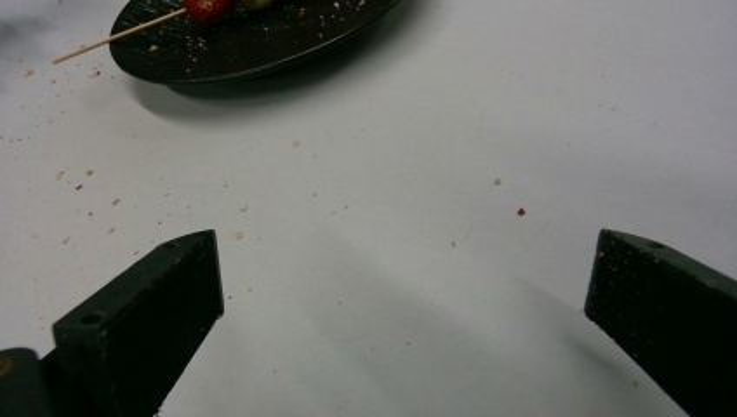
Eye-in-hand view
the plate near (x=261, y=47) distance to camera ... 0.21 metres.
lens-to-point (x=223, y=251) distance ... 0.15 metres.
d(the plate near (x=261, y=47), point (x=473, y=325)) ... 0.18 metres.
depth order point (x=122, y=205) vs point (x=473, y=325) - farther ... Point (x=122, y=205).
